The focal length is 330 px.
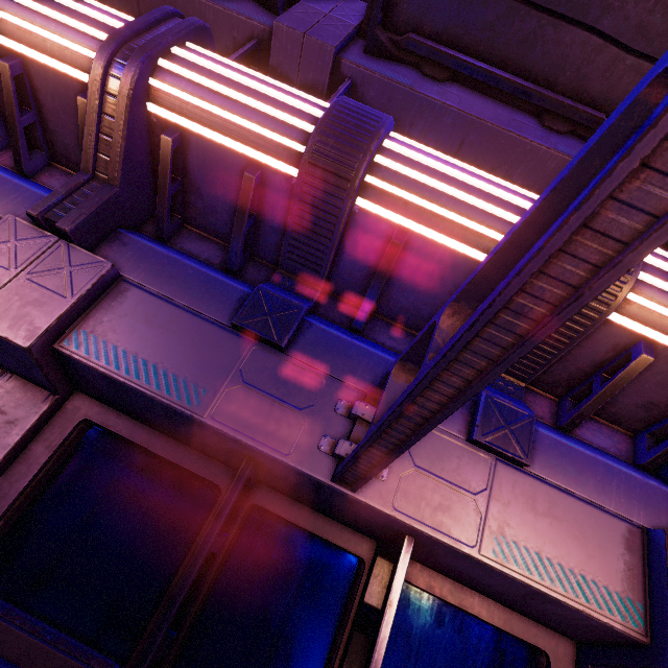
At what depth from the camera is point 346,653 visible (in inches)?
83.3

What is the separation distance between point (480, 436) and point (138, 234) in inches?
120

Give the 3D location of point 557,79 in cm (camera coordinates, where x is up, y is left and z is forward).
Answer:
(324, -285, 426)

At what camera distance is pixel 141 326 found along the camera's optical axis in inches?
92.1

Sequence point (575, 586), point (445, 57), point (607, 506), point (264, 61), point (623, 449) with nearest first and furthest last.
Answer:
1. point (575, 586)
2. point (607, 506)
3. point (623, 449)
4. point (445, 57)
5. point (264, 61)

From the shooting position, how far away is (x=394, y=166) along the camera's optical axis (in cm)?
224

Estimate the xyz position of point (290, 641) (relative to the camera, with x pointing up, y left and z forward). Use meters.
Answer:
(-2.09, 0.29, 2.27)

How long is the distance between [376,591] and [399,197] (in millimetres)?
2676

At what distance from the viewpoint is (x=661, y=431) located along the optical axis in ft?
8.56

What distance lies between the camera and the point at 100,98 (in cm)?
231

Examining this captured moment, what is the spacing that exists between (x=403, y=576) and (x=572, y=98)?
575cm

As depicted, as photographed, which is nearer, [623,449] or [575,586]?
[575,586]

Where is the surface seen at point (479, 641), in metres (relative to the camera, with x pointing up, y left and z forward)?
(-2.25, -1.07, 2.44)

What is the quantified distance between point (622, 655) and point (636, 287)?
2325 mm

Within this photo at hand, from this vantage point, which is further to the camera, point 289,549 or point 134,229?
point 134,229

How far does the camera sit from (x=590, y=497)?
2.31 meters

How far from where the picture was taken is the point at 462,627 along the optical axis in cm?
246

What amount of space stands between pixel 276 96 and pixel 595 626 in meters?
4.05

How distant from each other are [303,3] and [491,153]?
330 cm

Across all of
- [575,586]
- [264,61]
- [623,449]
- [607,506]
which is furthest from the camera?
[264,61]

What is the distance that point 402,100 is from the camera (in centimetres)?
443

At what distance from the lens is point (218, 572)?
91.4 inches

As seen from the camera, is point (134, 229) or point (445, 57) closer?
point (134, 229)
